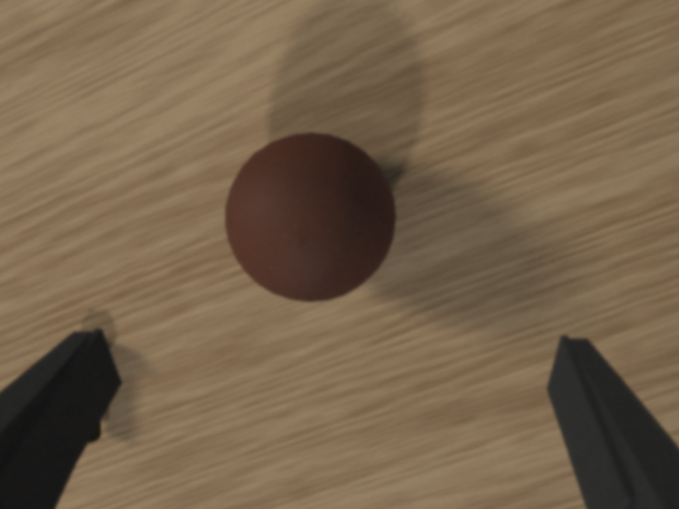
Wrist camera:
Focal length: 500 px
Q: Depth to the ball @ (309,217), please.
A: About 166 mm.
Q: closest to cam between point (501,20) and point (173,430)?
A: Point (501,20) is nearer.
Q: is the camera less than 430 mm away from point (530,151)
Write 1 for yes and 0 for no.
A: 1
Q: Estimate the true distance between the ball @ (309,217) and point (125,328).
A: About 149 mm.
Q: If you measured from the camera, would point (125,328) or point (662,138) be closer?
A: Point (662,138), by the look of it.
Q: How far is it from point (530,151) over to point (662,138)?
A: ~57 mm
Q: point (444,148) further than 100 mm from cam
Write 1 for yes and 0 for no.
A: 1
